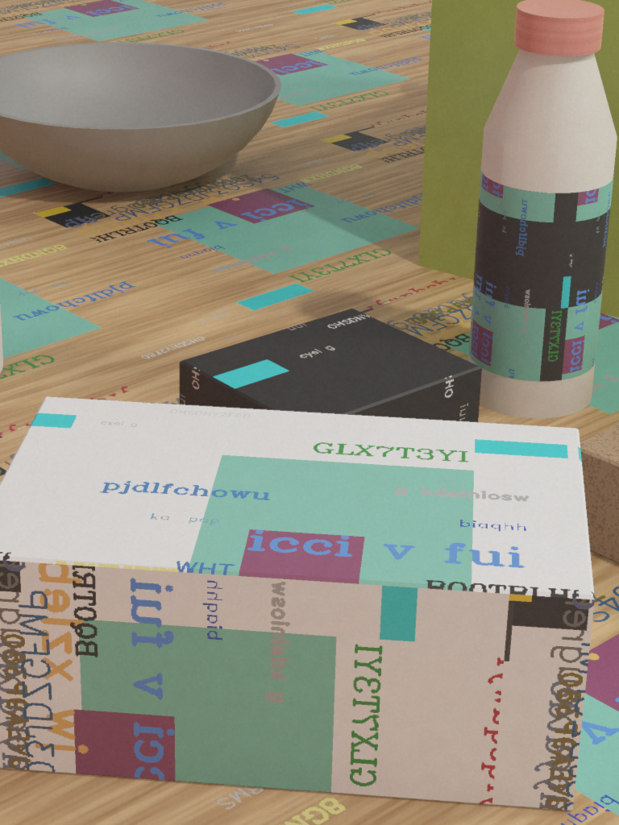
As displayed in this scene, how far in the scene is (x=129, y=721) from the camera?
0.464 meters

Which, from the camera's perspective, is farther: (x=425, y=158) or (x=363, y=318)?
(x=425, y=158)

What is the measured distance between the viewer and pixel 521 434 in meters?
0.515

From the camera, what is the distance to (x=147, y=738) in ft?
1.528

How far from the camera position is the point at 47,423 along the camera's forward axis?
1.688ft

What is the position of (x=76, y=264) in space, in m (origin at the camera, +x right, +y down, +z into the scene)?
(-0.102, -0.065, 0.803)

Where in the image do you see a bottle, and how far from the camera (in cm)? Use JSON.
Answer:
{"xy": [544, 217], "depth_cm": 63.8}

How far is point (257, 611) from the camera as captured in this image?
0.447 meters

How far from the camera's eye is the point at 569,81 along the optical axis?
2.055 feet

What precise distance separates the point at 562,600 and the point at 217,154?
476 millimetres

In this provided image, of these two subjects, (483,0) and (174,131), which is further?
(174,131)

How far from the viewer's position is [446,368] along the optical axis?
0.641m

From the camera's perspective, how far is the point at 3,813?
0.458 m

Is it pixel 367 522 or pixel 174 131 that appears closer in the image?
pixel 367 522

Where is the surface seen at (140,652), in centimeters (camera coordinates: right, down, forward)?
(-4.2, 6.0, 45.5)

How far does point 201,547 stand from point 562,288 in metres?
0.242

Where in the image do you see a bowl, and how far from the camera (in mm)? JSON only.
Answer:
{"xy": [130, 101], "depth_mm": 971}

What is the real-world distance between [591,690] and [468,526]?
0.078 metres

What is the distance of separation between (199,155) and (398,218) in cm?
9.8
